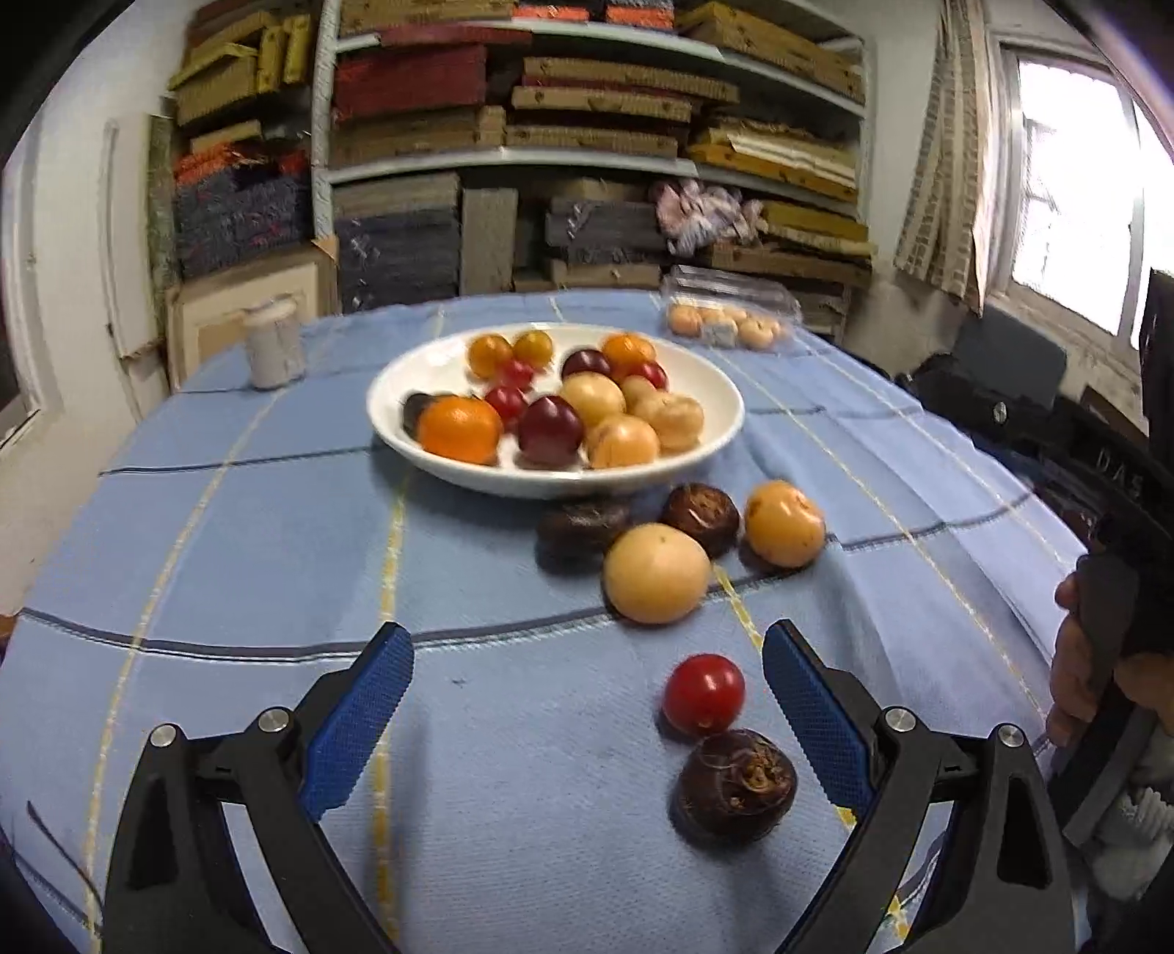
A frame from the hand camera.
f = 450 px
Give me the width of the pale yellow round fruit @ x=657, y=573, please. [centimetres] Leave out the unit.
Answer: 5
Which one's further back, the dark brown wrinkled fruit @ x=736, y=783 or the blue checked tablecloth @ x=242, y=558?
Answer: blue checked tablecloth
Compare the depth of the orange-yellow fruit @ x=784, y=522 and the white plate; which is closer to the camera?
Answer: orange-yellow fruit
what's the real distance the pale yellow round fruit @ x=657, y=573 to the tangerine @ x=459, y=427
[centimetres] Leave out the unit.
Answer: 13
